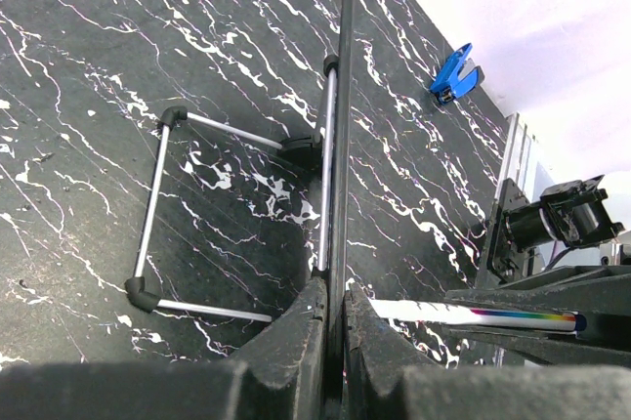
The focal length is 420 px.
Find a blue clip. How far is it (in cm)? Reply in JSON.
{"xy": [450, 87], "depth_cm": 60.9}
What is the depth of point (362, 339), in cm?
9.0
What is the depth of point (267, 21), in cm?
43.6
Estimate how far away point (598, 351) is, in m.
0.178
